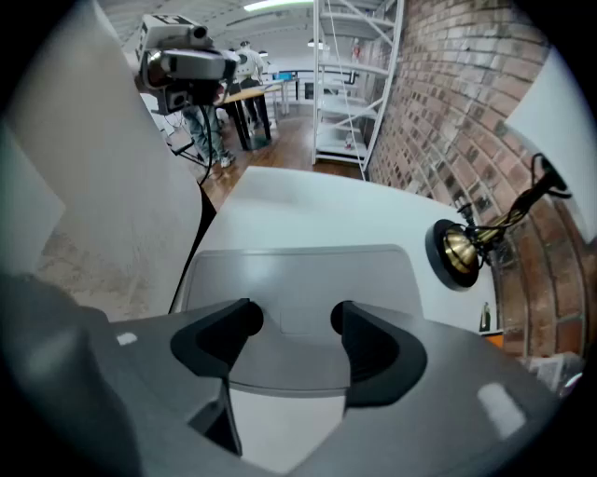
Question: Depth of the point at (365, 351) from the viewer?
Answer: It's 5.5 centimetres away.

